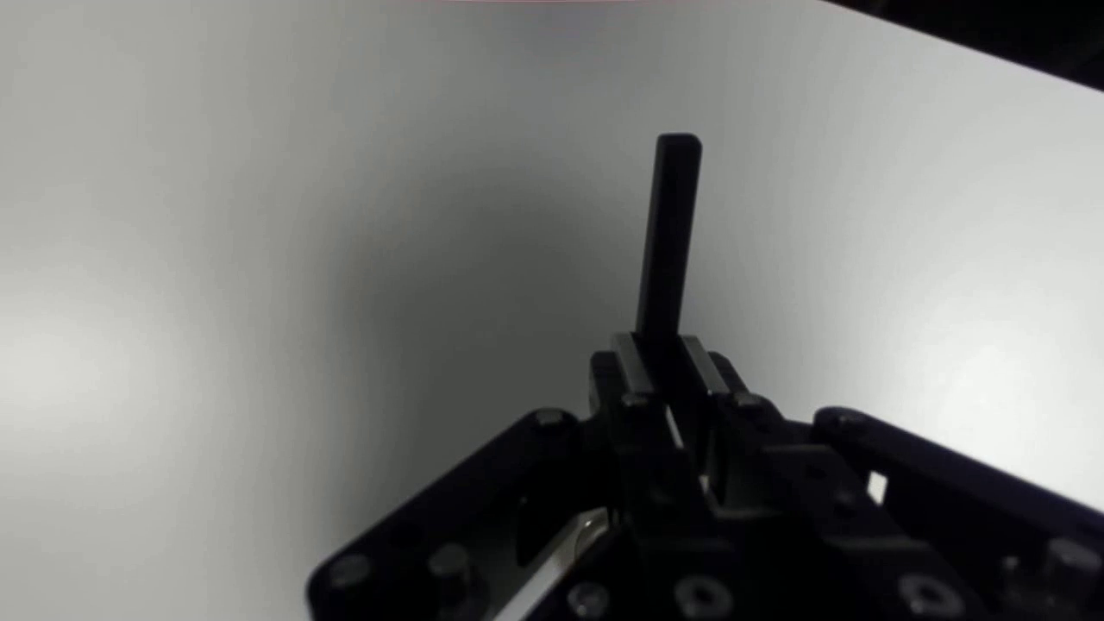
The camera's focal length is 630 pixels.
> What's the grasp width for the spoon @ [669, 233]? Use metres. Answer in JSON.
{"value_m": 0.011}
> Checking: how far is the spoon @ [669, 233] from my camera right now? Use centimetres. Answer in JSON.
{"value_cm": 15.7}
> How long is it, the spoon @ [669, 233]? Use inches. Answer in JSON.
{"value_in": 2.2}
